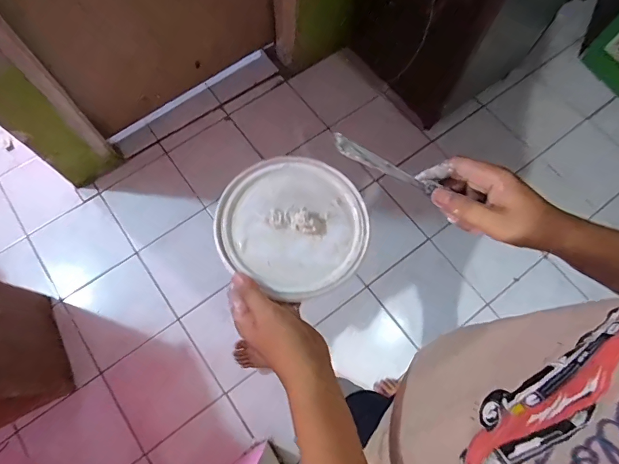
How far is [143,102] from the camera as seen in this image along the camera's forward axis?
1.605 m

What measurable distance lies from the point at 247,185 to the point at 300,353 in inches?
8.28

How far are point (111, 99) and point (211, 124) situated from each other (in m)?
0.395

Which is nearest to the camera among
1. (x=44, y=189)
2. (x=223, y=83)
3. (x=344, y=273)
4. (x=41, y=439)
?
(x=344, y=273)

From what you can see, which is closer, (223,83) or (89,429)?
(89,429)

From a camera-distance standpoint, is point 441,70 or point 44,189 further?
point 441,70

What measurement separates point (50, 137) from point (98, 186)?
0.883 feet

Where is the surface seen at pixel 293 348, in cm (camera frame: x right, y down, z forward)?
(-1.6, 10.9, 37.3)

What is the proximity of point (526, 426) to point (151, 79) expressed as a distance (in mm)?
1694

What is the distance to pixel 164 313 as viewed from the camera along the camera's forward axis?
1.373 meters

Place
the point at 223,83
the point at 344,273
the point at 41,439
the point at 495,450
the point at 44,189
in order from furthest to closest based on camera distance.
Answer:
the point at 223,83
the point at 44,189
the point at 41,439
the point at 344,273
the point at 495,450

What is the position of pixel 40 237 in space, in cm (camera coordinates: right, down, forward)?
(-104.2, 2.1, 148.2)

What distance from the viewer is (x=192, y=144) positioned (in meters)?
1.637

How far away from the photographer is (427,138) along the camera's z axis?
1.666 metres

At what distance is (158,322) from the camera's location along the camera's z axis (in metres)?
1.359

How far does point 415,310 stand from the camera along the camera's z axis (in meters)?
1.441

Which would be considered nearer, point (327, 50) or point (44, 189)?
point (44, 189)

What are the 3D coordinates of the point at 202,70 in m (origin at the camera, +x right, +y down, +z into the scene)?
(-0.453, -0.681, 1.642)

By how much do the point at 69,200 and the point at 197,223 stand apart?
0.516 m

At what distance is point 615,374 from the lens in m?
0.274

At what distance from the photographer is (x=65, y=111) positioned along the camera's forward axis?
4.063ft

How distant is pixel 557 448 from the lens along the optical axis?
9.68 inches

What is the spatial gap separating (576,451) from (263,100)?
165.8cm
